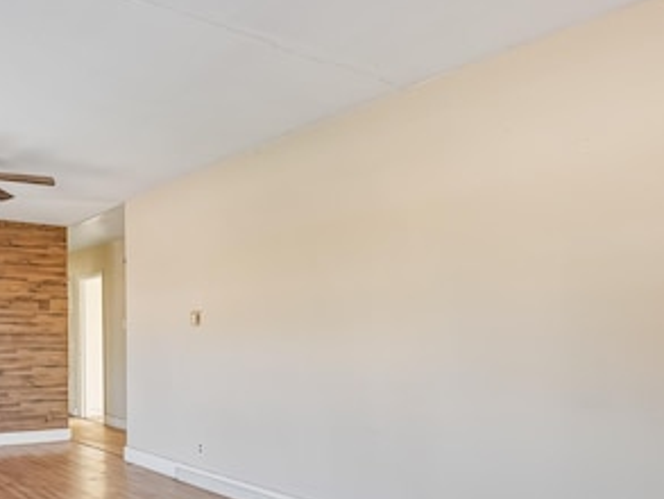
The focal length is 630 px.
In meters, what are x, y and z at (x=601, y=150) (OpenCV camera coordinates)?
(1.15, -0.41, 3.19)

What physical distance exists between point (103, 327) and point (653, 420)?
816cm

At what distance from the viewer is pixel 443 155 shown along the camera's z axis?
12.4 feet

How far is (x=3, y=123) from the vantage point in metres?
3.98

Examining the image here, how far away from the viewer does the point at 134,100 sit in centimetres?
380

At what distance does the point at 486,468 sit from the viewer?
3372mm

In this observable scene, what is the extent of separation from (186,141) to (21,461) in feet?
12.4

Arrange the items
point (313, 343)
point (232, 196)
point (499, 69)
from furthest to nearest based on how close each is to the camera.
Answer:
1. point (232, 196)
2. point (313, 343)
3. point (499, 69)

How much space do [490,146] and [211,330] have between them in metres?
2.71

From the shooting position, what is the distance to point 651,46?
123 inches

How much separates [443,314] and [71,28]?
2.39 meters

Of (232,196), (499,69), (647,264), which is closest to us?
(647,264)

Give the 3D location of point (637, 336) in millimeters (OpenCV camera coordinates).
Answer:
(1267, 399, 3004)

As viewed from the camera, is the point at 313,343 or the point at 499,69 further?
the point at 313,343

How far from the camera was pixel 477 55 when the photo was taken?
357 centimetres

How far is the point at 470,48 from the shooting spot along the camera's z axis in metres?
3.49

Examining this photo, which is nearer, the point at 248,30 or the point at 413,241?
the point at 248,30

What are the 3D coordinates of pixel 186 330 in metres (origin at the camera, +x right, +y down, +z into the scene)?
(-1.32, 0.73, 5.52)

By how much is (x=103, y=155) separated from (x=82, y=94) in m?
1.28

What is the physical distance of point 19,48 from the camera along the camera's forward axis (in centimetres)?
302

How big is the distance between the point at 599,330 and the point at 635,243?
1.31 feet

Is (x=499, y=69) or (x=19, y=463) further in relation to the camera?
(x=19, y=463)

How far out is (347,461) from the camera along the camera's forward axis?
13.1ft
